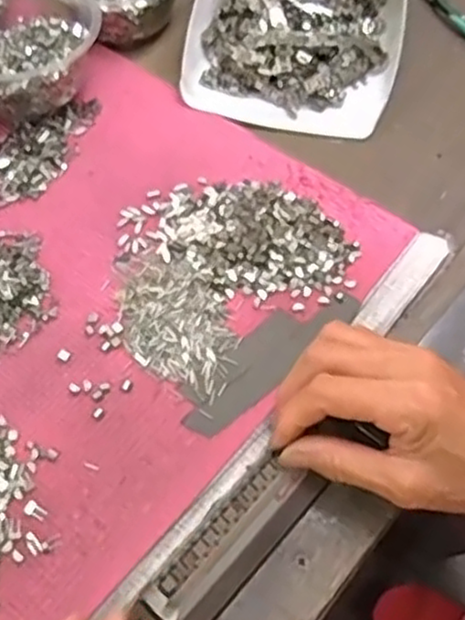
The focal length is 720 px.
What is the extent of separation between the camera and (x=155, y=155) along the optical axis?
49.0 cm

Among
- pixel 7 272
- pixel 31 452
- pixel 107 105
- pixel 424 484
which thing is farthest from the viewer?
pixel 107 105

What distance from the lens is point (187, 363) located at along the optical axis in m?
0.415

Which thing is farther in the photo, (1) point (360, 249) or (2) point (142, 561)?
(1) point (360, 249)

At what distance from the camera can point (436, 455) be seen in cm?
34.0

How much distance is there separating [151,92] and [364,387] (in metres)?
0.288

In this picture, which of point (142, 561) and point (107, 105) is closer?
point (142, 561)

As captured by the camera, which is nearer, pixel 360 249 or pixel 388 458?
pixel 388 458

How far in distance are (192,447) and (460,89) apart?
327 mm

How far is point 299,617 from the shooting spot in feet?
1.205

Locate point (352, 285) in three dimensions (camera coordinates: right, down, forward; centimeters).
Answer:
(7.0, -1.5, 43.9)

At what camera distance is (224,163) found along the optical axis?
1.601ft

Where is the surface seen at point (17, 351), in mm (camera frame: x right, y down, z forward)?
(-127, 24, 418)

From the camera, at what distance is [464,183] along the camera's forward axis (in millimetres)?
489

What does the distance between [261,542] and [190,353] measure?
108 mm

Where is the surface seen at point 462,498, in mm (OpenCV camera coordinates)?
(102, 84, 347)

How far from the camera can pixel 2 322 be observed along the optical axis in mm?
423

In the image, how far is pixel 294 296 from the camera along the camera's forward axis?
436 mm

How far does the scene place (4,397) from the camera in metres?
0.403

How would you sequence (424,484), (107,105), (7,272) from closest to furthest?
(424,484) < (7,272) < (107,105)

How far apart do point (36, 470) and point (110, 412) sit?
0.161 feet

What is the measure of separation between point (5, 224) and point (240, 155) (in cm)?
16.6

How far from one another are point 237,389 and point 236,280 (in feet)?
0.221
